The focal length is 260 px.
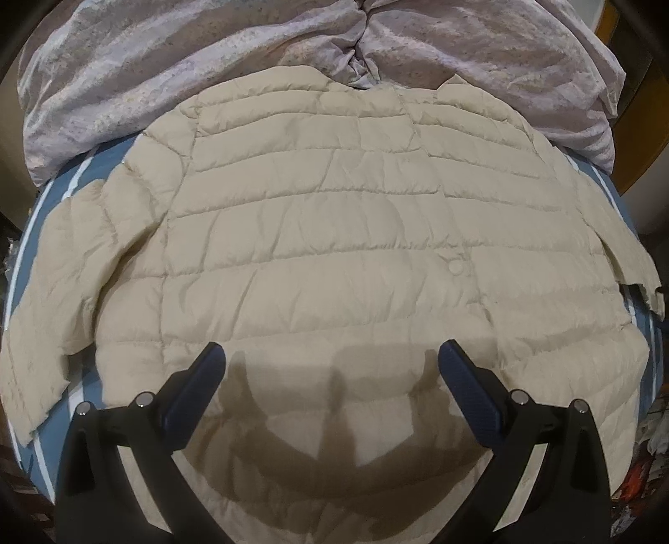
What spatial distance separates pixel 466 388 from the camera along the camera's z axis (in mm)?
83

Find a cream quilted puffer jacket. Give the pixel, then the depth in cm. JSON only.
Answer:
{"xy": [335, 234], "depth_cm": 15.4}

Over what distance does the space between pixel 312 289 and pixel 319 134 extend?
0.129m

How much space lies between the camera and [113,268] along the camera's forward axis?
132mm

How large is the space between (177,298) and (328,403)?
10.9 centimetres

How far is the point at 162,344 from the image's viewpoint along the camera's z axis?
12.6cm

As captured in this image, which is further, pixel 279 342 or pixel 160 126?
pixel 160 126

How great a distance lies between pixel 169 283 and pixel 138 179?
11.2 centimetres

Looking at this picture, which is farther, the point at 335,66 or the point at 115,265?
the point at 335,66

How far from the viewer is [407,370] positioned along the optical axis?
118 millimetres

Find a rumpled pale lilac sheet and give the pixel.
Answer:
(167, 71)

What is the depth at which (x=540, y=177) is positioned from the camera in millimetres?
205

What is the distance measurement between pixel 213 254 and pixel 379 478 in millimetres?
158

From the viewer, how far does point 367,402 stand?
112mm

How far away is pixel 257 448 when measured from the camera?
100 mm

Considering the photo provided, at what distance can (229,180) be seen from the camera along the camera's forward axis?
0.169 metres

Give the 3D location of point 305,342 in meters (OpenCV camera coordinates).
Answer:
(-0.014, 0.035, 0.126)

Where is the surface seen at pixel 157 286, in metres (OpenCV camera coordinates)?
(-0.115, 0.009, 0.140)

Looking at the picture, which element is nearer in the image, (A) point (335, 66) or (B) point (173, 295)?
(B) point (173, 295)
